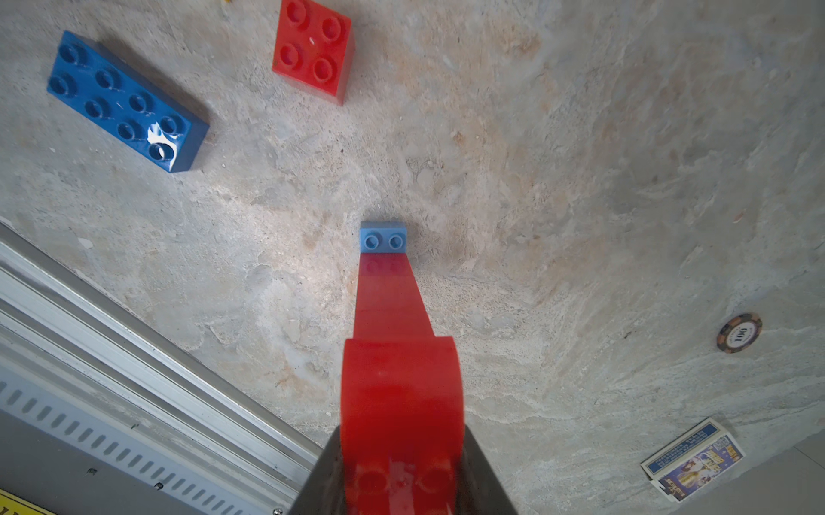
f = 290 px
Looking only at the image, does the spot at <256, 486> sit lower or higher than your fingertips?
lower

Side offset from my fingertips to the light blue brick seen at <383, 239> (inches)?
0.5 to the left

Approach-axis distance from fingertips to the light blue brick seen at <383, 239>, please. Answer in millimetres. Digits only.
121

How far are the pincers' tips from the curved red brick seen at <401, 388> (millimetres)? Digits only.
31

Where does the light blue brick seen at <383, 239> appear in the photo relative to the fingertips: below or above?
above

